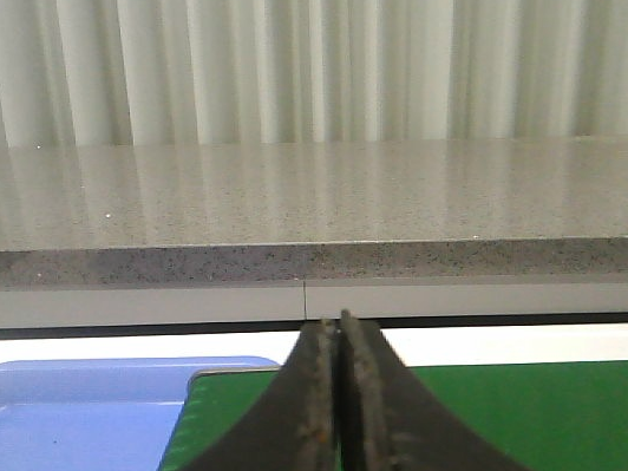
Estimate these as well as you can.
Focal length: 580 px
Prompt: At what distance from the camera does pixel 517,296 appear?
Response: Approx. 58.6cm.

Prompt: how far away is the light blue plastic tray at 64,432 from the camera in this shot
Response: Approx. 44.9cm.

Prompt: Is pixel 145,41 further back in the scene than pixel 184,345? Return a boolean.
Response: True

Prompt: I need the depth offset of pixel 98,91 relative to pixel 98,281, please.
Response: Approx. 48.6cm.

